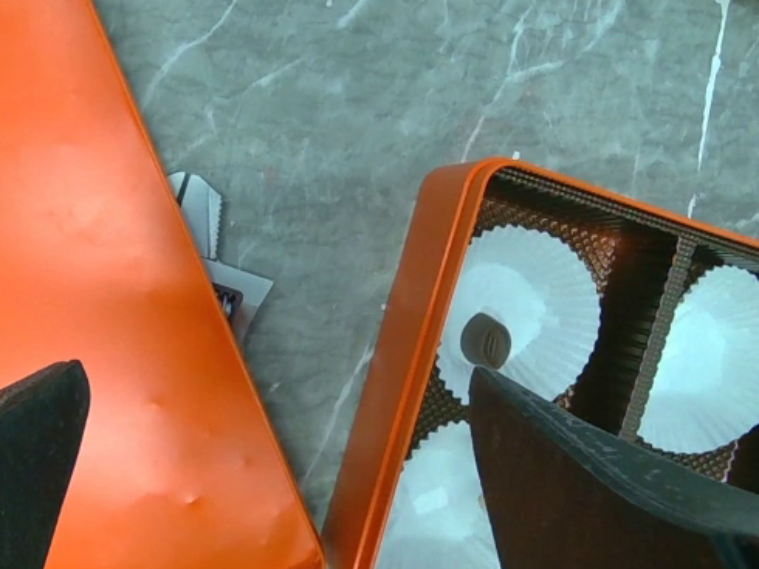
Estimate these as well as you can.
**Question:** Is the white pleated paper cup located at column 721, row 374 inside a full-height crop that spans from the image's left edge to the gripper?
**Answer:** No

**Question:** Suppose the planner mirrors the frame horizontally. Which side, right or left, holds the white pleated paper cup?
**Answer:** Left

